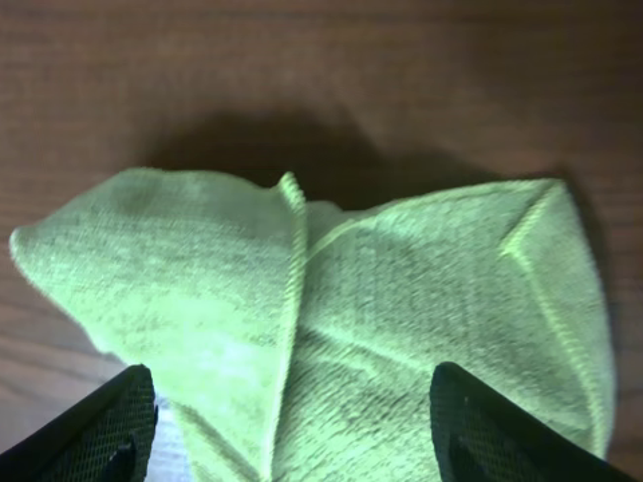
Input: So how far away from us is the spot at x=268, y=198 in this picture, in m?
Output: About 0.152 metres.
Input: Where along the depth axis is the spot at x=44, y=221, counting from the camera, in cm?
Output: About 14.2 centimetres.
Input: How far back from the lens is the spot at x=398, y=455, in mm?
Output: About 203 millimetres.
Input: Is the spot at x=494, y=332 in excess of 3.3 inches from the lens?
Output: Yes.
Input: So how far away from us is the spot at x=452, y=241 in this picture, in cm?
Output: About 18.2 centimetres.
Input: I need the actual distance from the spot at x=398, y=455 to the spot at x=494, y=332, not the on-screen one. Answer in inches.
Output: About 2.9 inches.
